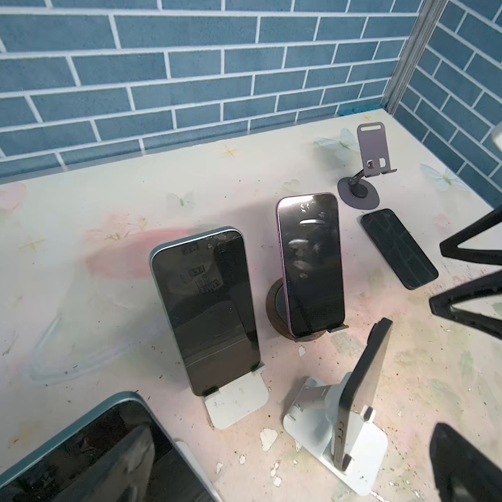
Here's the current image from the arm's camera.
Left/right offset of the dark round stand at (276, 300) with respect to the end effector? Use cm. 1.9 centimetres to the left
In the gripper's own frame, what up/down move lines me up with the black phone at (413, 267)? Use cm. 11.8 centimetres down
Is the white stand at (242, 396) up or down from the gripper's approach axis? down
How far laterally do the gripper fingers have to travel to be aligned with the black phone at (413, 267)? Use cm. 20.0 centimetres to the right
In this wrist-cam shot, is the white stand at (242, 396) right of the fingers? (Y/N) N
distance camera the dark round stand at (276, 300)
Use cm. 37.3 centimetres
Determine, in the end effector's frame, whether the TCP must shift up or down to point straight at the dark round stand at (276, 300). down
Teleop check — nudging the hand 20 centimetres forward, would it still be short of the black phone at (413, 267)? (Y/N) Y
